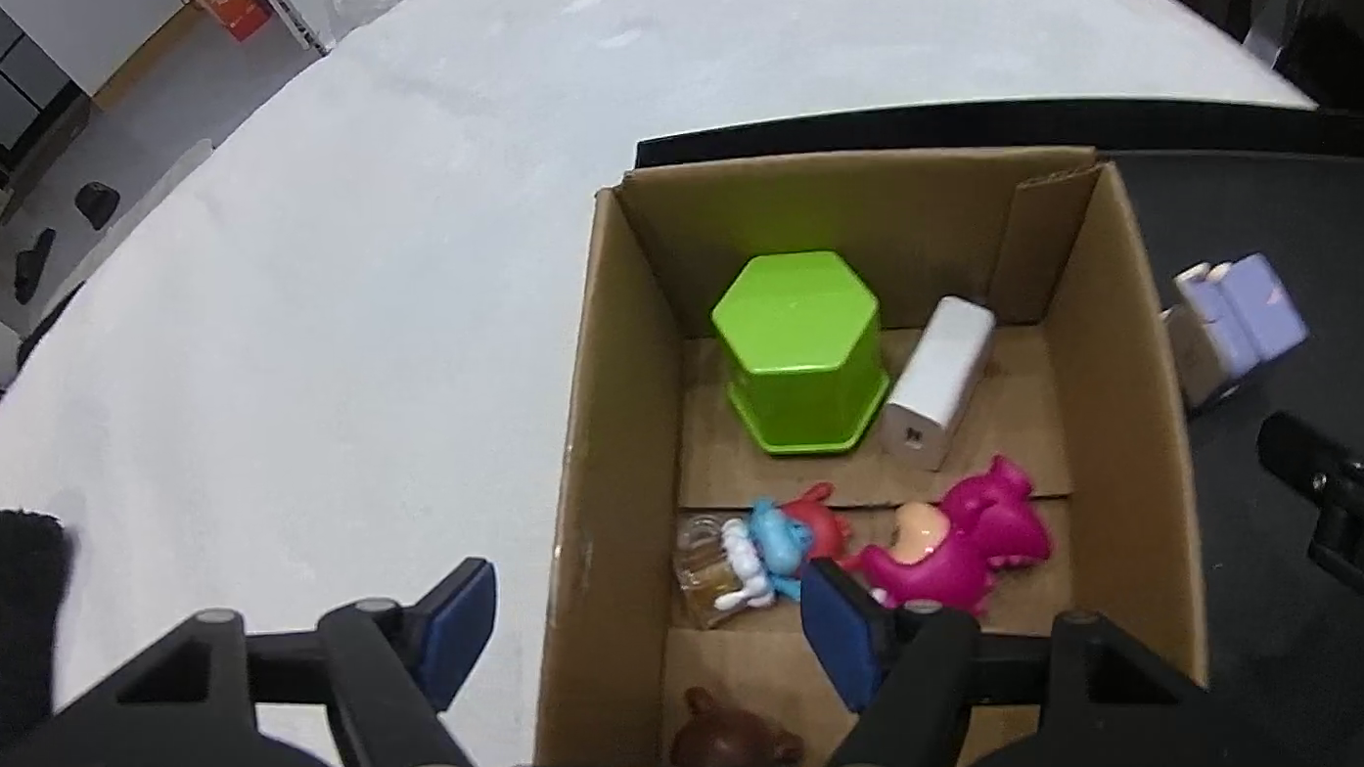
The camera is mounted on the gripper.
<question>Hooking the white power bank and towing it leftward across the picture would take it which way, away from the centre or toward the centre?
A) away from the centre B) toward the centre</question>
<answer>B</answer>
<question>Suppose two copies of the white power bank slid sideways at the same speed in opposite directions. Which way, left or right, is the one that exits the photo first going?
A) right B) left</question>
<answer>A</answer>
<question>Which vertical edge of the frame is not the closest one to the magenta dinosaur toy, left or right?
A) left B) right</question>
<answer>A</answer>
